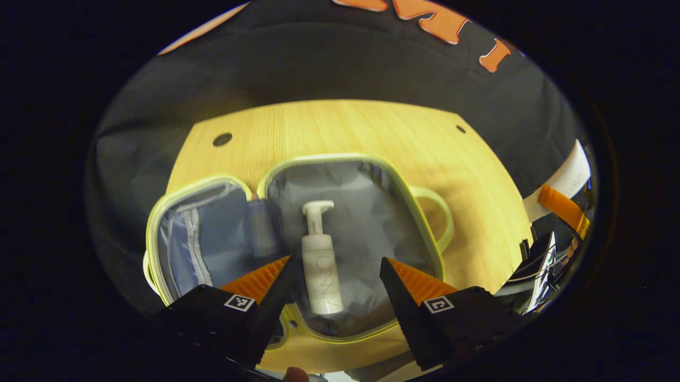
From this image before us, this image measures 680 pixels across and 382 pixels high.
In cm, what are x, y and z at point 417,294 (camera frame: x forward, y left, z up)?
(8.2, -5.0, -7.3)

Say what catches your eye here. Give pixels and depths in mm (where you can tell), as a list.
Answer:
- white pump bottle (320, 262)
- open suitcase (372, 159): 289 mm
- loop handle (441, 217): 303 mm
- light wooden table (340, 127): 427 mm

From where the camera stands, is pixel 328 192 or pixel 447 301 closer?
pixel 447 301

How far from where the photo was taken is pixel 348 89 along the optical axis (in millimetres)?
441

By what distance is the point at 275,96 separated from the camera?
39.8 cm

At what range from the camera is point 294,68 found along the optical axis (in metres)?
0.30

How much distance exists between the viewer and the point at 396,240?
0.26 metres

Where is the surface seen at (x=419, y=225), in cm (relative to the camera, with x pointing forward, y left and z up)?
(23.7, -12.4, -5.5)

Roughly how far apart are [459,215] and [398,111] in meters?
0.44

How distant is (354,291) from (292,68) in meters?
0.55

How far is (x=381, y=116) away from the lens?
0.48m

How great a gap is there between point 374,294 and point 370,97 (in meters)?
0.63

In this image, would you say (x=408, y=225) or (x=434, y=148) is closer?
(x=408, y=225)

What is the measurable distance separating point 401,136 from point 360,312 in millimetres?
490

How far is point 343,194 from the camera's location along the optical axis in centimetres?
31.3

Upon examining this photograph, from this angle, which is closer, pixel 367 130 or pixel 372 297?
pixel 372 297

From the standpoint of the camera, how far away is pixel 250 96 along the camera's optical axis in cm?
36.4

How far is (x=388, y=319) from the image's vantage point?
0.19 meters
